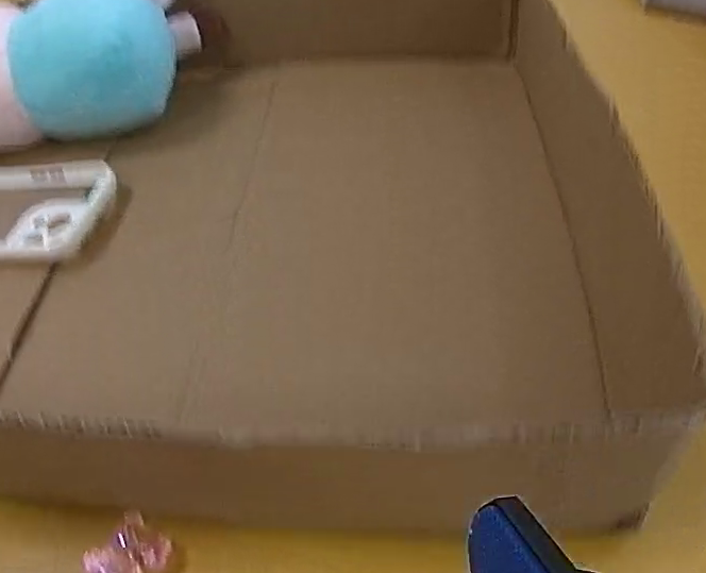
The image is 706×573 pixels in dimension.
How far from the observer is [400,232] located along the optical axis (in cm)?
31.6

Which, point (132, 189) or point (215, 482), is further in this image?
point (132, 189)

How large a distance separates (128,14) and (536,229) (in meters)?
0.25

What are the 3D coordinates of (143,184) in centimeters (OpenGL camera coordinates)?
(-11.9, 5.9, -35.8)

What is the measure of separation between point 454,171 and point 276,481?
8.66 inches

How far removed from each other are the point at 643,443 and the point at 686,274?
2.28 inches

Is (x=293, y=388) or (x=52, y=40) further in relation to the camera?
(x=52, y=40)

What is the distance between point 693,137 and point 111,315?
1.214 ft

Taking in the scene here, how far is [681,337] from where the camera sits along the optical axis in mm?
184

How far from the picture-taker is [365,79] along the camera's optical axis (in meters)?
0.43

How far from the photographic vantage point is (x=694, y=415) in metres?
0.15

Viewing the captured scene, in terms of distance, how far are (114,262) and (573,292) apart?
8.72 inches

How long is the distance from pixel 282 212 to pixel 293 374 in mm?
104

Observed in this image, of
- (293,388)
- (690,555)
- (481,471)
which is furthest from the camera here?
(293,388)

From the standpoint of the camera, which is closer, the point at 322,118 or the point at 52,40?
the point at 52,40

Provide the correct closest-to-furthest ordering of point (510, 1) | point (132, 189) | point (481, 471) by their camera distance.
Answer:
1. point (481, 471)
2. point (132, 189)
3. point (510, 1)

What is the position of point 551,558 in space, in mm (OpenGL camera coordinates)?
(31, -39, -89)

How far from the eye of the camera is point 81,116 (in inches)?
13.75

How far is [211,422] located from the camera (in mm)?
244

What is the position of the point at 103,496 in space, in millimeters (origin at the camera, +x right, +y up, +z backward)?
(-83, -73, -203)

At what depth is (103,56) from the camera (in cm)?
32.9

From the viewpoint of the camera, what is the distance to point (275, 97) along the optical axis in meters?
0.42

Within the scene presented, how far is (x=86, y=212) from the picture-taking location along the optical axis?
1.053 feet
